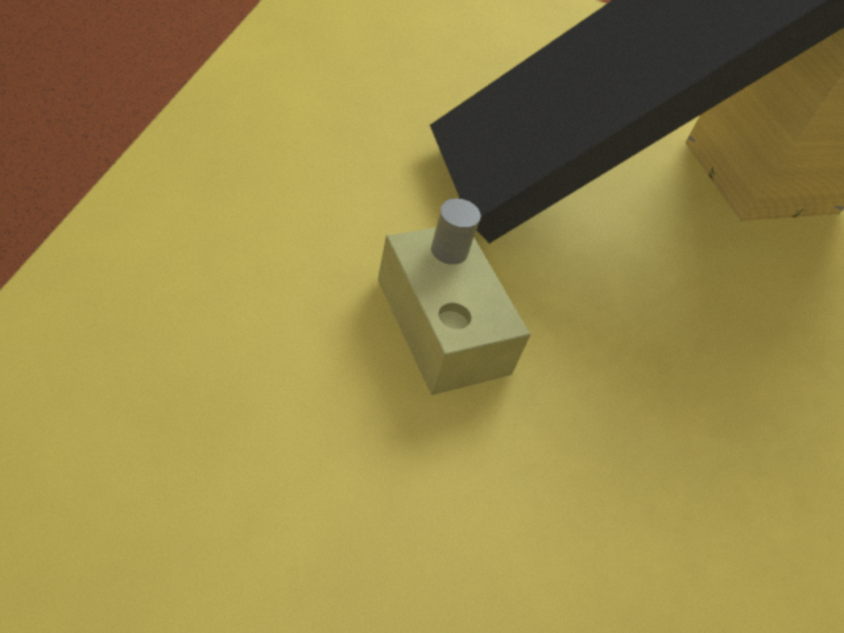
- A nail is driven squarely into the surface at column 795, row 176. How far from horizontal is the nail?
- Approx. 0°
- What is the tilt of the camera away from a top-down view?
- Approx. 40°
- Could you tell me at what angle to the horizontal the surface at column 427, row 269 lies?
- Approx. 0°
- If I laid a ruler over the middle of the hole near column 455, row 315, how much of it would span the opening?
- Approx. 0.6 inches
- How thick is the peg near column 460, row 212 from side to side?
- Approx. 0.7 inches
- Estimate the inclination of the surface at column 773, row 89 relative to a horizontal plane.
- Approx. 90°
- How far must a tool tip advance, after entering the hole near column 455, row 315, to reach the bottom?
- Approx. 0.2 inches
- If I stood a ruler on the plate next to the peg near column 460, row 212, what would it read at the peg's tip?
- Approx. 0.9 inches
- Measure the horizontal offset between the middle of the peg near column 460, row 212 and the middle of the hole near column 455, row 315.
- Approx. 1.5 inches
